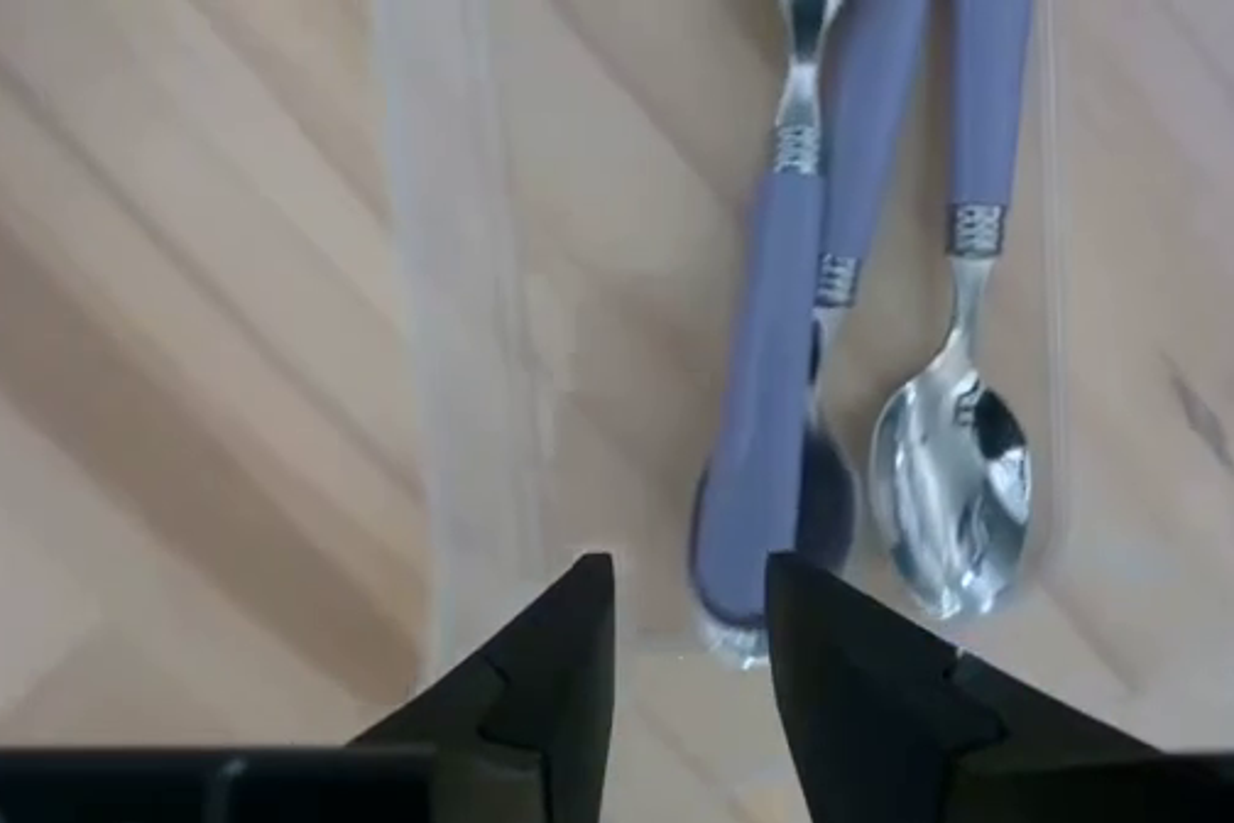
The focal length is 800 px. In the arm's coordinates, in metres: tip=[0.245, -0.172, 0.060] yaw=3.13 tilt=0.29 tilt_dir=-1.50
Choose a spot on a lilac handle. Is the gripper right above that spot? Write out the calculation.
Lilac handle: pixel (747, 503)
Where the gripper would land: (682, 506)
Error right in the picture ~ 0.014 m
Error up in the picture ~ 0.002 m
Picture right, in the arm's axes = (cos(yaw), sin(yaw)) = (cos(3.13), sin(3.13)) = (-1.000, 0.012)
Picture up, in the arm's axes = (-sin(yaw), cos(yaw)) = (-0.012, -1.000)
Move = error right * picture right + error up * picture up = 0.014 * (-1.000, 0.012) + 0.002 * (-0.012, -1.000) = (-0.014, -0.002) m
New position = tip + move = (0.245, -0.172) + (-0.014, -0.002) = (0.231, -0.174) m
Distance to move = sqrt((-0.014)**2 + (-0.002)**2) = 0.014 m
Lined up (within 0.02 m)? 0.014 < 0.02, so yes
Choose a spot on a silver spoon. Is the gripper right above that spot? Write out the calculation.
Silver spoon: pixel (951, 449)
Where the gripper would land: (682, 506)
Error right in the picture ~ 0.061 m
Error up in the picture ~ 0.013 m
Picture right, in the arm's axes = (cos(yaw), sin(yaw)) = (cos(3.13), sin(3.13)) = (-1.000, 0.012)
Picture up, in the arm's axes = (-sin(yaw), cos(yaw)) = (-0.012, -1.000)
Move = error right * picture right + error up * picture up = 0.061 * (-1.000, 0.012) + 0.013 * (-0.012, -1.000) = (-0.061, -0.012) m
New position = tip + move = (0.245, -0.172) + (-0.061, -0.012) = (0.184, -0.184) m
Distance to move = sqrt((-0.061)**2 + (-0.012)**2) = 0.062 m
Lined up (within 0.02 m)? 0.062 >= 0.02, so no
